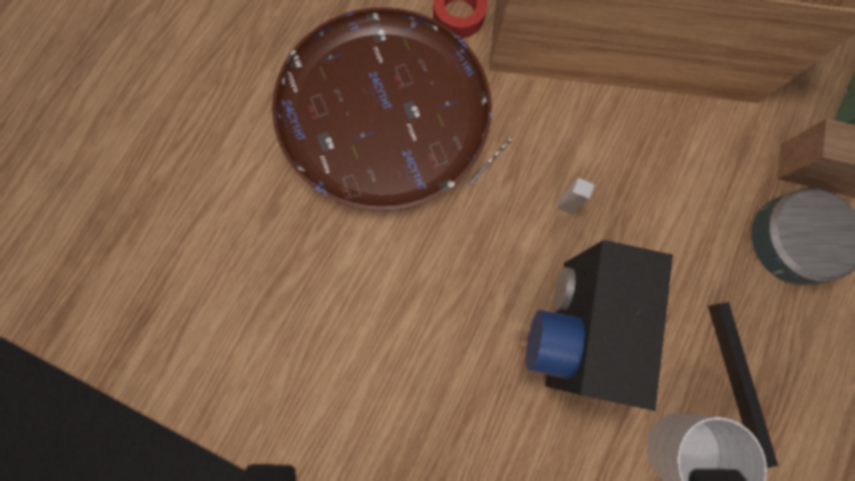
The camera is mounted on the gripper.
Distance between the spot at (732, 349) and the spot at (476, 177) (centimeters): 26.8
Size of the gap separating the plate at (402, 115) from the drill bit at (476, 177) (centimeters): 1.2
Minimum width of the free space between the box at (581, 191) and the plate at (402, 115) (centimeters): 8.4
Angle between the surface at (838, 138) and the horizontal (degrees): 0
